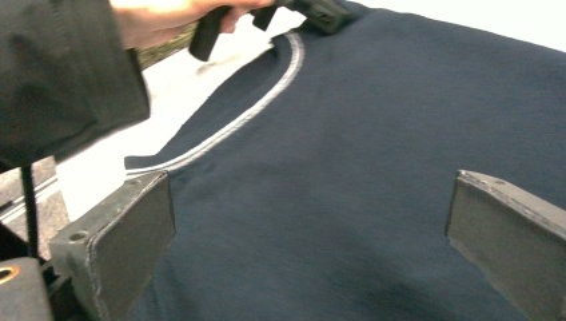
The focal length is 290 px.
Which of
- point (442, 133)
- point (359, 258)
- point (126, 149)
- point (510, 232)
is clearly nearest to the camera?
point (510, 232)

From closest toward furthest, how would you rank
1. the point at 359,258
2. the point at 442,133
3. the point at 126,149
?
the point at 359,258 < the point at 442,133 < the point at 126,149

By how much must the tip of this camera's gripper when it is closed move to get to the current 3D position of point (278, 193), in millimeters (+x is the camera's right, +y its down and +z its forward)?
(-11, 14, 72)

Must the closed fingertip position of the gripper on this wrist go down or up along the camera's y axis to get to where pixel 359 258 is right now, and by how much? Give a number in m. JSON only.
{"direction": "down", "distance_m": 0.044}

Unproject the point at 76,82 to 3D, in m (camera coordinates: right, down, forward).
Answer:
(-0.151, -0.057, 0.211)

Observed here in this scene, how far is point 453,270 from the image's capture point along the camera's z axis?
0.139 metres

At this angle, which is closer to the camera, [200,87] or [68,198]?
[68,198]

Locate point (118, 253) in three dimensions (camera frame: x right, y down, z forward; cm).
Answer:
(-3.8, 2.1, 6.6)

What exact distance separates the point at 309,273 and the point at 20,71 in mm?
225

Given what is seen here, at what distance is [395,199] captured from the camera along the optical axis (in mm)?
167

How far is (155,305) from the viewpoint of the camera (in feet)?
0.504

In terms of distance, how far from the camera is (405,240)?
152 mm

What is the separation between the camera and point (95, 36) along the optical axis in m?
0.206

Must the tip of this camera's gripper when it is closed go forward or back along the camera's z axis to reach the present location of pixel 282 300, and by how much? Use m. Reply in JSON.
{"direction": "forward", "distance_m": 0.032}

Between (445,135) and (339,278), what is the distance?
116 millimetres

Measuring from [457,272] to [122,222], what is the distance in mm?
145

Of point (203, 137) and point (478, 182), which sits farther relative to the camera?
point (203, 137)

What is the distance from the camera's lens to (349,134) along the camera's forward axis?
20.4 cm

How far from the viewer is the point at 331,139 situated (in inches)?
7.98

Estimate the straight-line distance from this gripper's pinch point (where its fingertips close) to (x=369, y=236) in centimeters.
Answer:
6.8

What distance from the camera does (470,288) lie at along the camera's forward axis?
0.133 metres

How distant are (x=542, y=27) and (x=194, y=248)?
0.321 metres

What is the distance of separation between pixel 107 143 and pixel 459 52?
0.308 metres

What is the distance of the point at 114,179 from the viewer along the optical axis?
0.734 feet

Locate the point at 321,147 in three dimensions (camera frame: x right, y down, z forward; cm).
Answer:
(2.7, -0.8, 20.1)

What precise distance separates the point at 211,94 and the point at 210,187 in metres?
0.104

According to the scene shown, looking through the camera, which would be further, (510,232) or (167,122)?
(167,122)
